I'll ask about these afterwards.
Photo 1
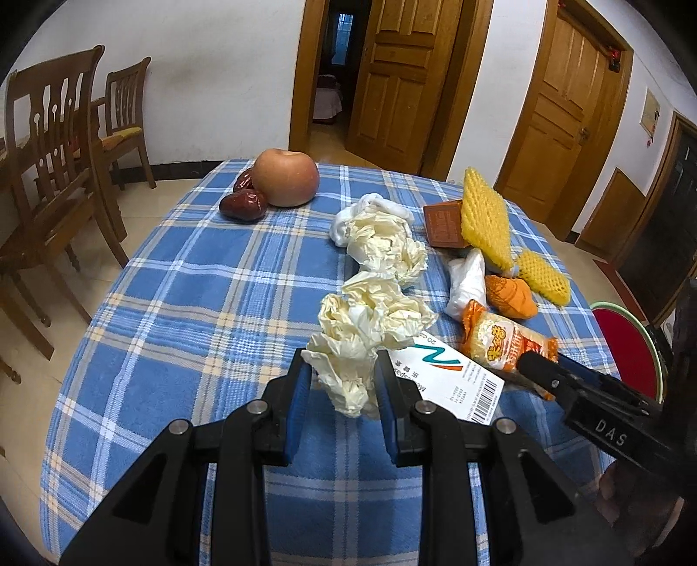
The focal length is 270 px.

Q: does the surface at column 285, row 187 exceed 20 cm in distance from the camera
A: Yes
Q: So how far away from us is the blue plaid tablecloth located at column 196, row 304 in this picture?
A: 18.2 cm
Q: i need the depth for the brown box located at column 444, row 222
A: 24.9 cm
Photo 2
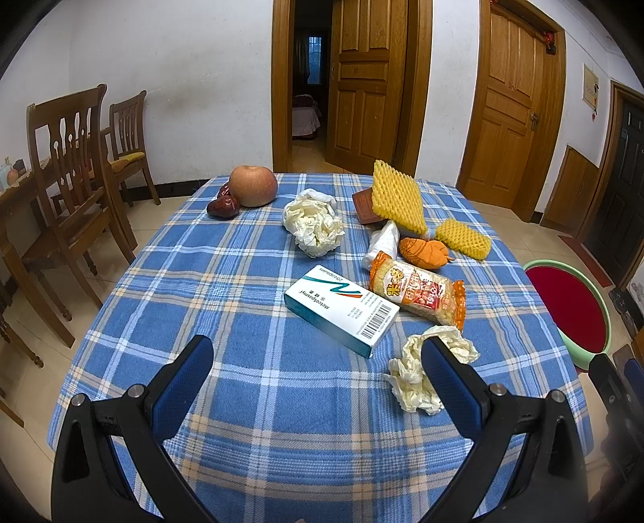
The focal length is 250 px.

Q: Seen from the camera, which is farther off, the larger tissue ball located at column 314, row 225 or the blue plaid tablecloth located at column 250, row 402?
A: The larger tissue ball
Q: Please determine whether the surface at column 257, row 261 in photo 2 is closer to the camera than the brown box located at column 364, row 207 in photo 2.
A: Yes
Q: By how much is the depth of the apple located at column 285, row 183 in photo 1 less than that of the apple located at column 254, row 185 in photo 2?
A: 8.1 cm
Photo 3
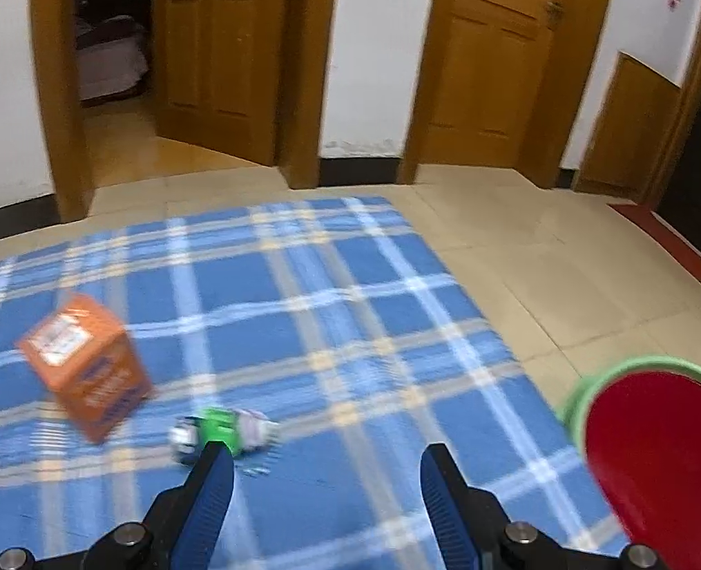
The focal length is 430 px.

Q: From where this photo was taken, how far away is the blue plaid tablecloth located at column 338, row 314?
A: 26.2 cm
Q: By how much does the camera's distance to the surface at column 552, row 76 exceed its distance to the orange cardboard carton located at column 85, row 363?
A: 168.5 cm
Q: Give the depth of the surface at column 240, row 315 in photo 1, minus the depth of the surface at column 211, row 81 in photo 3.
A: -149.0 cm
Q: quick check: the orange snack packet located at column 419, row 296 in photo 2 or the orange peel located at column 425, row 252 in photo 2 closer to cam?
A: The orange snack packet
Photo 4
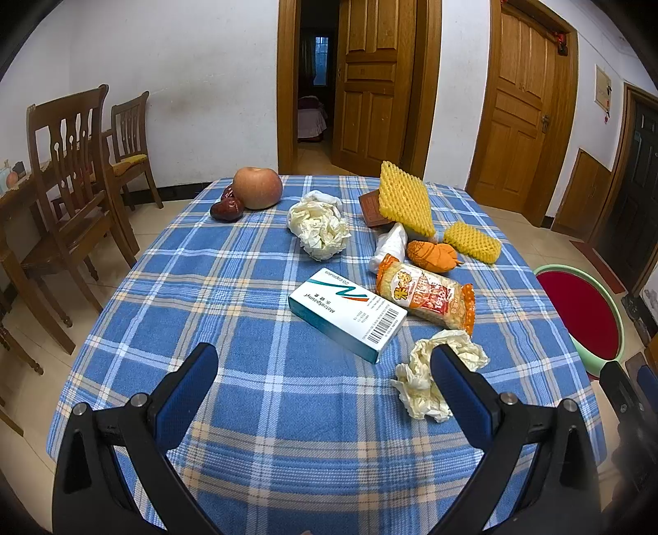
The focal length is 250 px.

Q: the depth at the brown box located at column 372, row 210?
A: 31.6 cm
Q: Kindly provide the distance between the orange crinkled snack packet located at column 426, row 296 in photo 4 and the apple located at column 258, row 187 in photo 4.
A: 26.5 cm
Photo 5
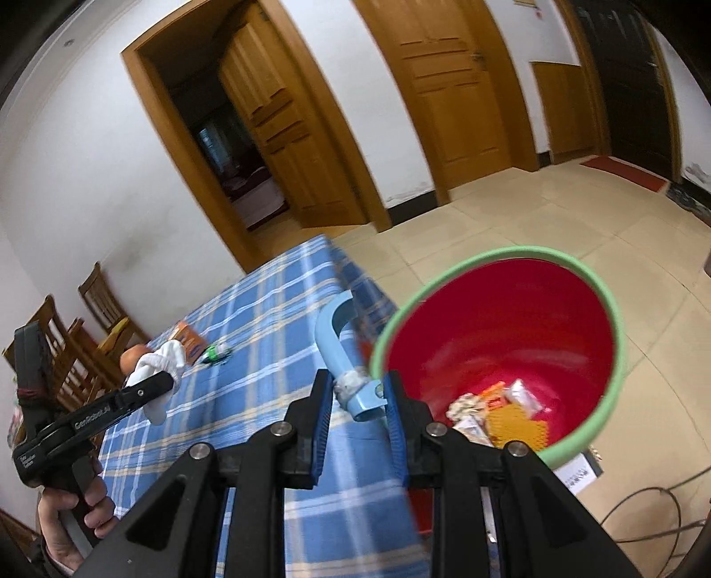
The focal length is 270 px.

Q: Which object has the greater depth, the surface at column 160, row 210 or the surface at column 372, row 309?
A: The surface at column 160, row 210
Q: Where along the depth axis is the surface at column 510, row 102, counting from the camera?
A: 132.9 cm
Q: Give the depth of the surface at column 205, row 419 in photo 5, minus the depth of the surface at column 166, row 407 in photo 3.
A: 5.8 cm
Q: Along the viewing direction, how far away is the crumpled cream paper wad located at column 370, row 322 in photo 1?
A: 10.9 cm
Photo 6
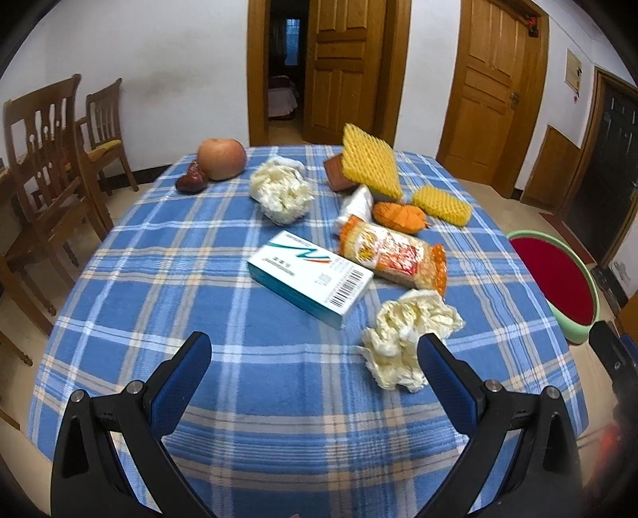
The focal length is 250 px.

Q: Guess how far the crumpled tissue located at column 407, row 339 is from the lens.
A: 12.2 cm
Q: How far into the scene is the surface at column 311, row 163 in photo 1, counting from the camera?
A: 27.0 cm
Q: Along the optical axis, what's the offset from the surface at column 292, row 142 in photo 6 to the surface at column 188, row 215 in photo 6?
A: -190.6 cm
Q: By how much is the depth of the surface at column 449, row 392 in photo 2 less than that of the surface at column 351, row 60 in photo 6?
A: 129.4 cm
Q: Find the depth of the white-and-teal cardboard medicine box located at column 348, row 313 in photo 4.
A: 19.8 cm
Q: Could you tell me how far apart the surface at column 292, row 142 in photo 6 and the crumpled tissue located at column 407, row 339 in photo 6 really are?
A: 240.4 cm
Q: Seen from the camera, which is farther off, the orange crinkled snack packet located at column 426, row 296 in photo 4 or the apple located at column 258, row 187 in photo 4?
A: The apple
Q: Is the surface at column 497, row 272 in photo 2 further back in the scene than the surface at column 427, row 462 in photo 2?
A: Yes
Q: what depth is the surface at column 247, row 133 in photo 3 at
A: 172.8 cm
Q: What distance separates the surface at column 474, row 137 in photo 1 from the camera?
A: 128.2 cm
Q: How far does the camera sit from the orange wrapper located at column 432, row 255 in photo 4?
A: 26.1 cm
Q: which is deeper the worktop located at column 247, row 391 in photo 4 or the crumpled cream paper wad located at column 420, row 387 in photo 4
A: The worktop
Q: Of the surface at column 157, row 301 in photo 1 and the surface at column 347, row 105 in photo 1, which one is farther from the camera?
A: The surface at column 347, row 105 in photo 1
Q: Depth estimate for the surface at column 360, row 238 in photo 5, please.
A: 174.5 cm
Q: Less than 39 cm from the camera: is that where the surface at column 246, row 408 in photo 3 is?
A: Yes
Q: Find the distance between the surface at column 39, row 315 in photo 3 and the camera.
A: 22.9 cm
